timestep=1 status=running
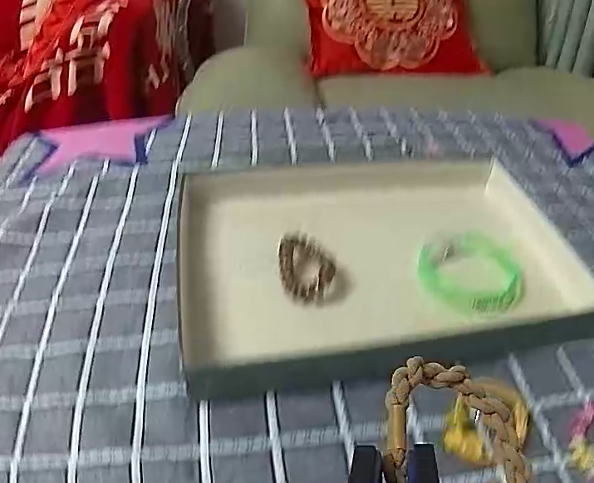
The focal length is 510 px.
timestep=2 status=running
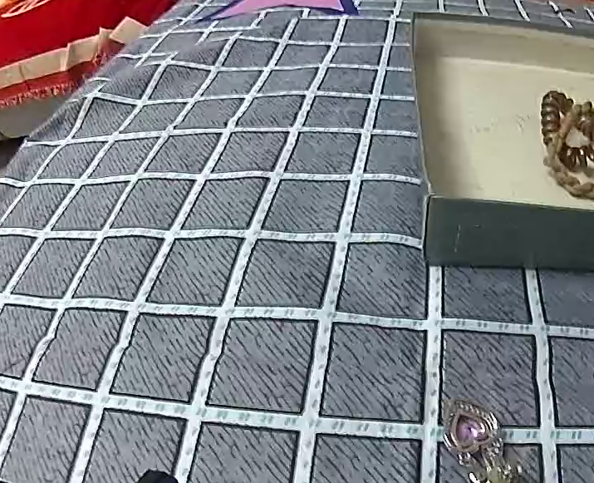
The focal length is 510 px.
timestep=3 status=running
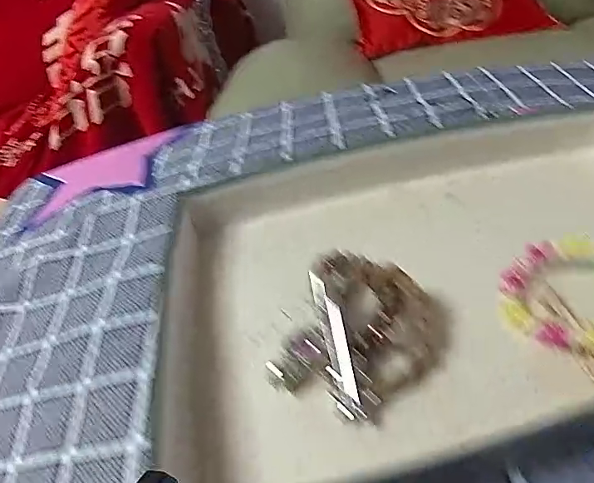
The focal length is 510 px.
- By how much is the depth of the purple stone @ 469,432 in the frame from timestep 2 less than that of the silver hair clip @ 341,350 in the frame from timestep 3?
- 2.1 in
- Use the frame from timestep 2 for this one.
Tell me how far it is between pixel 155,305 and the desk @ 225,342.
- 1.5 in
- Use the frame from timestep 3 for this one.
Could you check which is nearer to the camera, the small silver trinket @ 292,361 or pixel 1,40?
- the small silver trinket @ 292,361
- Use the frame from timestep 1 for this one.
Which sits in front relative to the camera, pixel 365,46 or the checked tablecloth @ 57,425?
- the checked tablecloth @ 57,425
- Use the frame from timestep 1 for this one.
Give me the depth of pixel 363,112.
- 24.2 in
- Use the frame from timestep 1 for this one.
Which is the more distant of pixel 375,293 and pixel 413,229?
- pixel 413,229
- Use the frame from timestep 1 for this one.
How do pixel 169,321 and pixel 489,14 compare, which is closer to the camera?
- pixel 169,321
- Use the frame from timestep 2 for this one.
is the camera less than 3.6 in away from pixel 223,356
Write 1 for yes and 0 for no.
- 0
